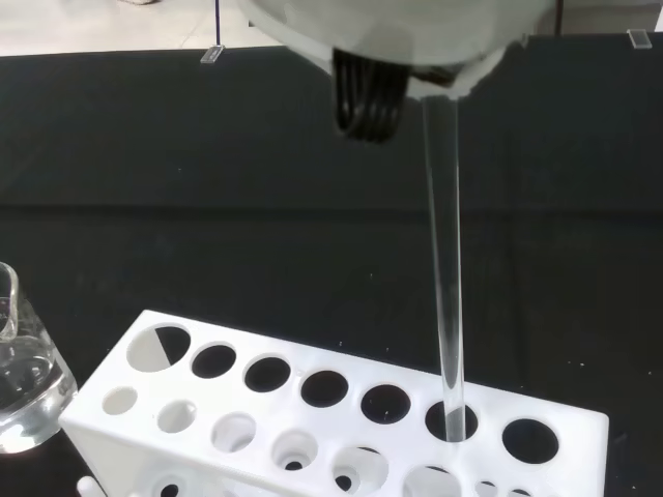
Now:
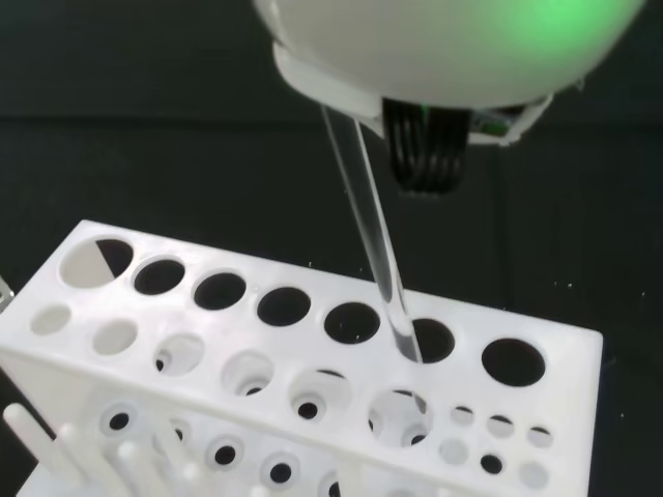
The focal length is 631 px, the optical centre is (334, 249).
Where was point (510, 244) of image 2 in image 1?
[525, 327]
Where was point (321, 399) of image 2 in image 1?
[355, 472]
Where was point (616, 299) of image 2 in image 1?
[627, 380]
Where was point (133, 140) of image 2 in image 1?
[177, 229]
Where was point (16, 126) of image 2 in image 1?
[71, 218]
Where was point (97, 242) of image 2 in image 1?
[157, 330]
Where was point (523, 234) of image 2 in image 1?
[538, 318]
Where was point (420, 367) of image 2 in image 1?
[447, 445]
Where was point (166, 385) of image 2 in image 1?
[221, 460]
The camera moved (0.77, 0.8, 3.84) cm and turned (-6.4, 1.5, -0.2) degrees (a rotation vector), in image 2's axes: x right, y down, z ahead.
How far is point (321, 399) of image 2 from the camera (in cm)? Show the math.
Match in image 1: (355, 472)
Lens distortion: small
With the camera's turn undone = (355, 472) rotated by (6.4, -1.5, 0.2) degrees = (337, 395)
Disparity in x = 337 - 321 = 16 px
Pixels from centre = 337 - 334 = 3 px
Depth = (focal length * move right - pixels from centre * move ahead) / disparity = (631 * 0.77 - 3 * 3.84) / 16 = (485.87 - 11.52) / 16 = 474.35 / 16 = 29.6 cm
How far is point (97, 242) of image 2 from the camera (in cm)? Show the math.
Match in image 1: (157, 330)
Lens distortion: small
With the camera's turn undone = (157, 330) rotated by (6.4, -1.5, 0.2) degrees = (140, 259)
Disparity in x = 140 - 97 = 43 px
Pixels from centre = 140 - 334 = -194 px
Depth = (focal length * move right - pixels from centre * move ahead) / disparity = (631 * 0.77 - (-194) * 3.84) / 43 = (485.87 - (-744.96)) / 43 = 1230.83 / 43 = 28.6 cm
